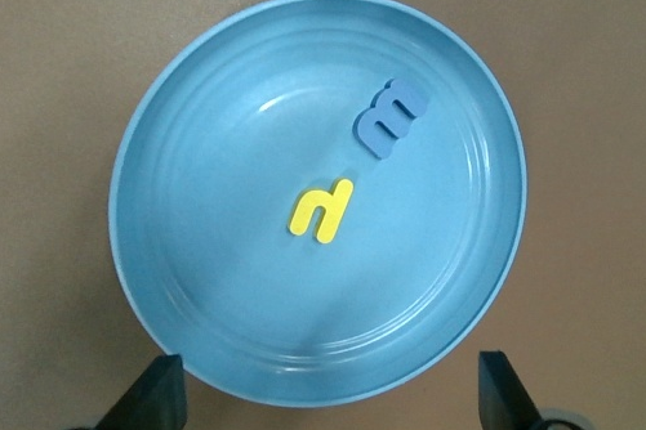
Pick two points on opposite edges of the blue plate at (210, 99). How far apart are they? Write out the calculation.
Actual size ≈ 19.4 cm
Edge pixels: (169, 66), (467, 334)
Size in the image = sqrt((467 - 169)^2 + (334 - 66)^2) = 401 px
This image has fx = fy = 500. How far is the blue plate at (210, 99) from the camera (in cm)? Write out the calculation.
Depth = focal length * actual size / size in the image = 500 * 19.4 / 401 = 24.2 cm
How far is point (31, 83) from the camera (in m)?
0.204
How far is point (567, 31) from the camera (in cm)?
27.5
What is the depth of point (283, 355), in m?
0.252
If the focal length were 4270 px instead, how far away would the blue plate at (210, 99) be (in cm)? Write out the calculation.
Depth = focal length * actual size / size in the image = 4270 * 19.4 / 401 = 206.6 cm
